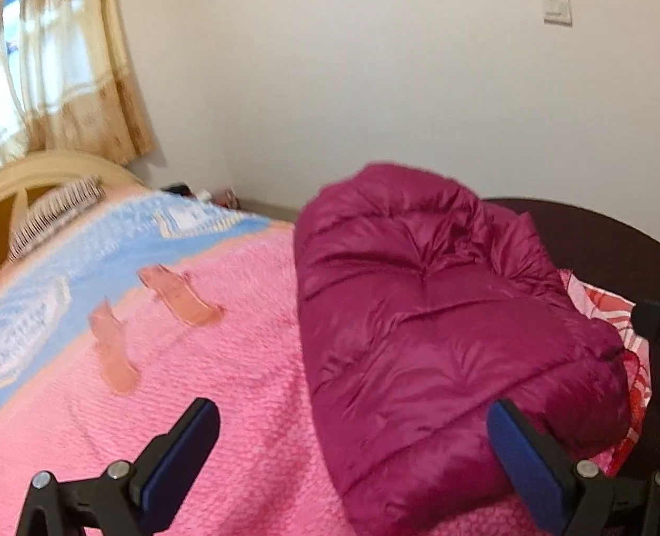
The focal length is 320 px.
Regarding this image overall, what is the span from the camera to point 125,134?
1.531 meters

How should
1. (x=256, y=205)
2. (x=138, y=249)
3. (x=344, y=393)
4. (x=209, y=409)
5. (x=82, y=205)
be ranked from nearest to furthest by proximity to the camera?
(x=209, y=409)
(x=344, y=393)
(x=138, y=249)
(x=82, y=205)
(x=256, y=205)

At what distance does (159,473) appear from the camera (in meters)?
0.061

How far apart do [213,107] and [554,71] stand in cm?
194.5

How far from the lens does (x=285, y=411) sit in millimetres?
226

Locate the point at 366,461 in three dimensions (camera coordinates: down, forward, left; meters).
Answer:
(0.090, 0.131, -0.016)

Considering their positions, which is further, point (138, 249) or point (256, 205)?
point (256, 205)

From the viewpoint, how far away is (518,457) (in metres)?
0.071

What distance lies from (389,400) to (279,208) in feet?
6.430

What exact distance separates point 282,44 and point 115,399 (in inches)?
62.47

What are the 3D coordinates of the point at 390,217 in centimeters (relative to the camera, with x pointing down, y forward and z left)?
(-4.5, 28.1, -5.3)

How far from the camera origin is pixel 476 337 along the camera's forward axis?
146mm

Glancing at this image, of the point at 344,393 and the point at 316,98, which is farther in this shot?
the point at 316,98

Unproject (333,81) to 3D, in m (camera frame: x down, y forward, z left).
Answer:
(-0.822, 1.242, -0.005)

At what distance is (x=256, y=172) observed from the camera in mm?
1987

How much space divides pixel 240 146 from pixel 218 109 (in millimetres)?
321

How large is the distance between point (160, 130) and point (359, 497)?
223.0 centimetres

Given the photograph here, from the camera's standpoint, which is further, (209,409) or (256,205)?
(256,205)

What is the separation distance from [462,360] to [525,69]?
3.424 ft

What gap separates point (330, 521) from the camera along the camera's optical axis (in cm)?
16.0

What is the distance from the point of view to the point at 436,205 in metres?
0.288

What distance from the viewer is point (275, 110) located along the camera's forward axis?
156.4 centimetres

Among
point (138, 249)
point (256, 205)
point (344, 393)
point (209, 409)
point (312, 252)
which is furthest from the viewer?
point (256, 205)
